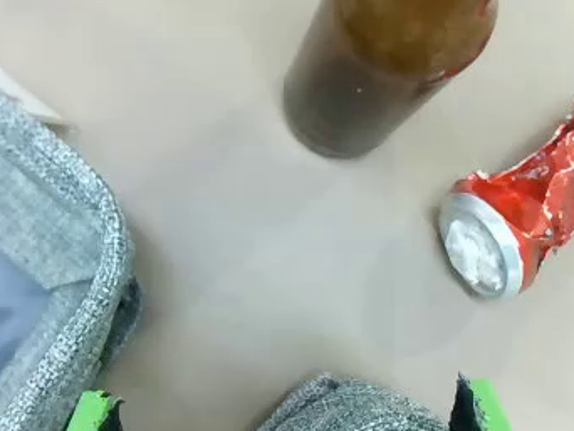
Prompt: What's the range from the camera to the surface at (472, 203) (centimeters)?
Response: 25.6 centimeters.

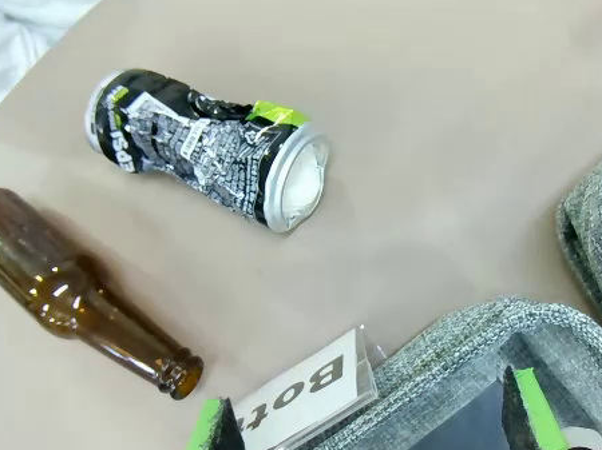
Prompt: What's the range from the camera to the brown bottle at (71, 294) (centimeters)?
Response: 24.3 centimeters.

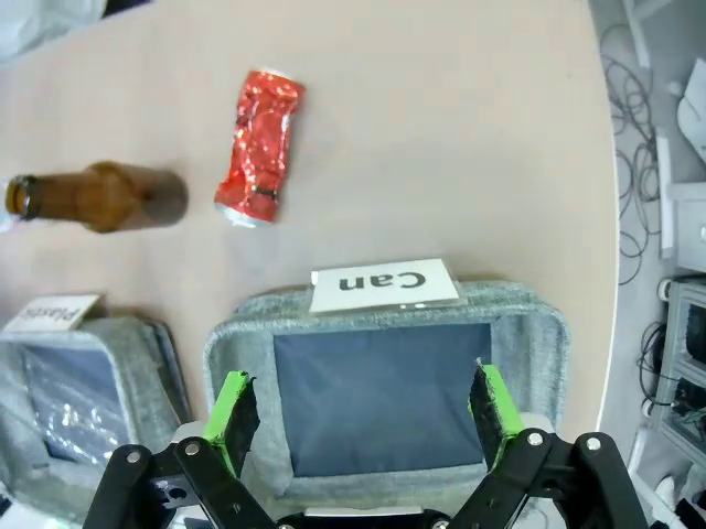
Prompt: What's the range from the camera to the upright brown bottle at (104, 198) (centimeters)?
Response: 23.3 centimeters.

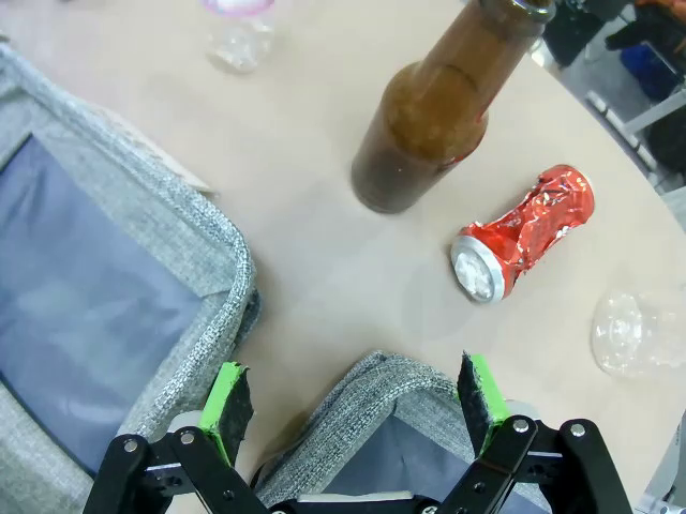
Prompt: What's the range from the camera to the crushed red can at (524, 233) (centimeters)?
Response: 25.2 centimeters.

